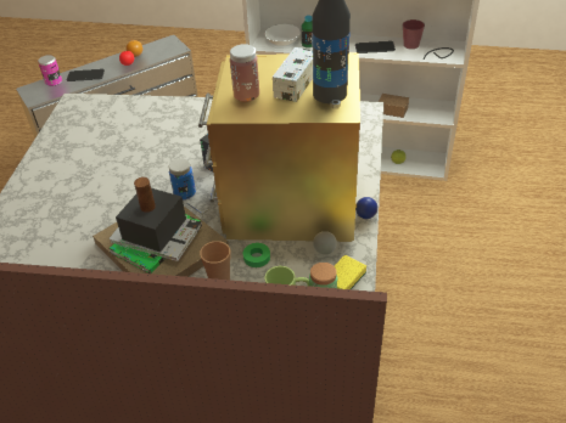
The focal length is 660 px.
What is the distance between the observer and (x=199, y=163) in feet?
6.195

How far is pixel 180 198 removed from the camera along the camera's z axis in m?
1.579

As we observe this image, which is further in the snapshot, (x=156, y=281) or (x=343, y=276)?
(x=343, y=276)

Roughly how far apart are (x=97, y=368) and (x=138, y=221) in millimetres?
351

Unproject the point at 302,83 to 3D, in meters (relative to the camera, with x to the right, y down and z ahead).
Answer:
(0.042, -0.282, 1.464)

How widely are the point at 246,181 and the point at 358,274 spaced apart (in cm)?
33.5

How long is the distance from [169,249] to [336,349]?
535mm

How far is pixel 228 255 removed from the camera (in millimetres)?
1472

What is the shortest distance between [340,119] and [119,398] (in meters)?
0.784

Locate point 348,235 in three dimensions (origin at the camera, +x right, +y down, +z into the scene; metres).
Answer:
(0.160, 0.058, 1.621)

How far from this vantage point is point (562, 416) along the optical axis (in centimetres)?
217.6

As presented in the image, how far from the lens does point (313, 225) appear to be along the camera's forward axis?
5.267 feet

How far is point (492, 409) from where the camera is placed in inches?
86.69

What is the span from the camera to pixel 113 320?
1240 millimetres

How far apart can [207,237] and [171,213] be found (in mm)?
122

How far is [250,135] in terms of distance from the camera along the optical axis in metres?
1.431

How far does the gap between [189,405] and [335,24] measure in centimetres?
86.0

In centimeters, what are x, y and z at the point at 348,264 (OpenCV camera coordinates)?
(15.3, 12.4, 154.6)

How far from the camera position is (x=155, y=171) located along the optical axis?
1869mm
